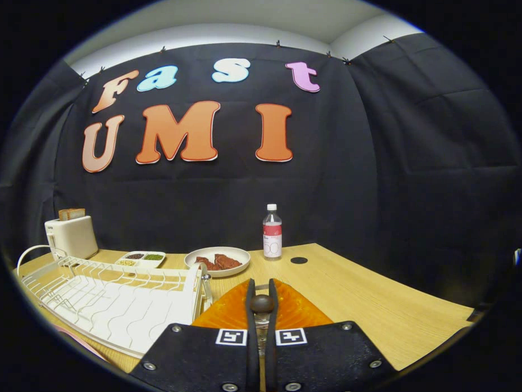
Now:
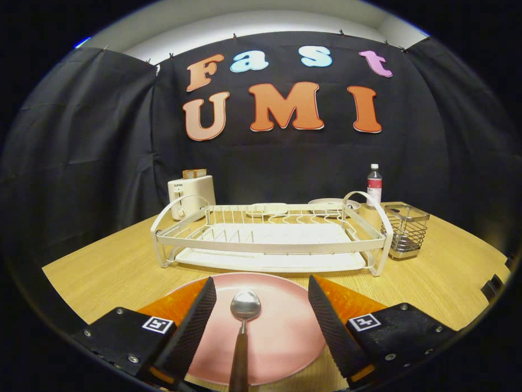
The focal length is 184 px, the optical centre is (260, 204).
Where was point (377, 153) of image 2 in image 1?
[285, 187]
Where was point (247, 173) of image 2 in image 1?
[129, 213]
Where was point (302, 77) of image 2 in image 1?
[205, 95]
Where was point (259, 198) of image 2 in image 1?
[143, 242]
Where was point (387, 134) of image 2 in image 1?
[299, 162]
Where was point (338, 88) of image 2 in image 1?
[245, 107]
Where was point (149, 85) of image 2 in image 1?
[69, 103]
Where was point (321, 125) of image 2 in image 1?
[214, 155]
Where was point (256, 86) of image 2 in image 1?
[151, 109]
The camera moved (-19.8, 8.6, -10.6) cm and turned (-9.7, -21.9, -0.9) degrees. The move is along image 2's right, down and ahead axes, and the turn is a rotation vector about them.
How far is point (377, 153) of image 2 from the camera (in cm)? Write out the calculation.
Match in image 1: (285, 187)
Lens distortion: too large to triangulate
Depth ≈ 70.3 cm
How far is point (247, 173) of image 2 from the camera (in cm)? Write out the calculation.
Match in image 1: (129, 213)
Lens distortion: too large to triangulate
Depth ≈ 85.2 cm
